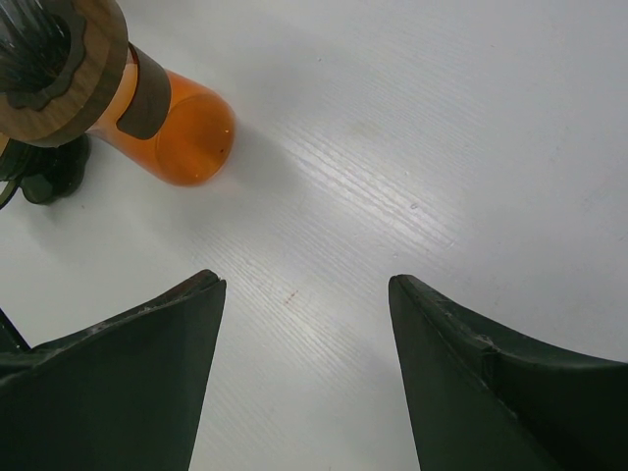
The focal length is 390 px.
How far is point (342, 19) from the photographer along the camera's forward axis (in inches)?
12.33

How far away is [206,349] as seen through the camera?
12.8 cm

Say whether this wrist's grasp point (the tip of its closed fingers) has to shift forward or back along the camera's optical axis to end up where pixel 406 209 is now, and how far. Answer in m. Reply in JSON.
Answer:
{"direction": "forward", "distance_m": 0.127}

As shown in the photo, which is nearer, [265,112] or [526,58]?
[526,58]

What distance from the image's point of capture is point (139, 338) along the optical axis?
0.271 feet

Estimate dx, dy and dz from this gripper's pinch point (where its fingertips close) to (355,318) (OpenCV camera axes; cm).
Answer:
(3.4, 4.3, 12.9)

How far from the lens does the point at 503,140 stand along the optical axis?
261mm

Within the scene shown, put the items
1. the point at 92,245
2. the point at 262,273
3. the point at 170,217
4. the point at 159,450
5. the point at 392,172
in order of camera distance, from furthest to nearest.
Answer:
1. the point at 92,245
2. the point at 170,217
3. the point at 262,273
4. the point at 392,172
5. the point at 159,450

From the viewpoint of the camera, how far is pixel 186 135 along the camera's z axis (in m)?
0.286

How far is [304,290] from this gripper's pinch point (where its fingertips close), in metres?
0.146

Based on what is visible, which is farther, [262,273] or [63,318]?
[63,318]

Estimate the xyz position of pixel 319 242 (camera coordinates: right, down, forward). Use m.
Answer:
(0.006, 0.008, 0.294)

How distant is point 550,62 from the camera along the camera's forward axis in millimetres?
258

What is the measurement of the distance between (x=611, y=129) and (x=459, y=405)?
0.812 feet

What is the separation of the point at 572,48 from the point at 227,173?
0.878 feet

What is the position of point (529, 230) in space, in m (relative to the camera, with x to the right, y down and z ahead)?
(0.142, -0.002, 0.249)

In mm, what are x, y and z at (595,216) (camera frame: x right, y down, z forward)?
(177, -10, 238)

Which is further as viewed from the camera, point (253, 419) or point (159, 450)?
point (253, 419)

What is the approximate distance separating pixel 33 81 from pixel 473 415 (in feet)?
0.850

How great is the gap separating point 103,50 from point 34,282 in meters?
0.295

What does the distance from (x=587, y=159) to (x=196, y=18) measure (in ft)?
1.137

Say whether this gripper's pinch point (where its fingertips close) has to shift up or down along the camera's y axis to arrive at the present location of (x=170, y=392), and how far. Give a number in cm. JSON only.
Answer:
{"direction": "down", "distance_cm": 2.2}

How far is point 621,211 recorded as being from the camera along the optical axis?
23.4 cm

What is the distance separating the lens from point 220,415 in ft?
0.992

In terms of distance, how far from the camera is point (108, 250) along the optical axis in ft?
1.185

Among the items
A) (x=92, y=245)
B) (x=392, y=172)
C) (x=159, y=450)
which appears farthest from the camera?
(x=92, y=245)

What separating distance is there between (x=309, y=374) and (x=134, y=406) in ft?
0.722
